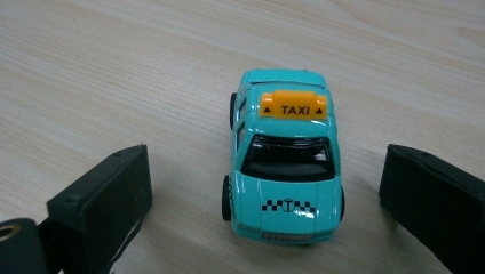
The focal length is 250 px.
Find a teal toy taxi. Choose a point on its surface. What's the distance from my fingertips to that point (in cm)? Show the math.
Where the fingertips would meet: at (261, 151), depth: about 11.2 cm
Teal toy taxi: at (284, 200), depth: about 7.4 cm
Forward = object depth - fingertip depth = 7.4 - 11.2 = -3.8 cm
Right of the fingertips: about 0.4 cm
Down from the fingertips: about 1.3 cm
Total distance = sqrt(forward^2 + right^2 + down^2) = sqrt((-3.8)^2 + 0.4^2 + 1.3^2) = 4.0 cm
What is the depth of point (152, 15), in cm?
15.2
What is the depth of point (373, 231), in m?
0.093
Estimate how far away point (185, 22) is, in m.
0.148
